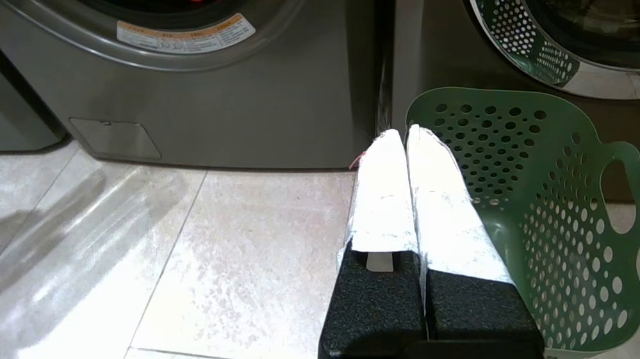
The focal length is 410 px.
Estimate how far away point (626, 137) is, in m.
0.701
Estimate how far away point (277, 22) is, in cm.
63.1
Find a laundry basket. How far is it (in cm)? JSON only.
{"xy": [532, 155], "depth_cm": 70.4}
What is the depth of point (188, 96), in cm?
75.7
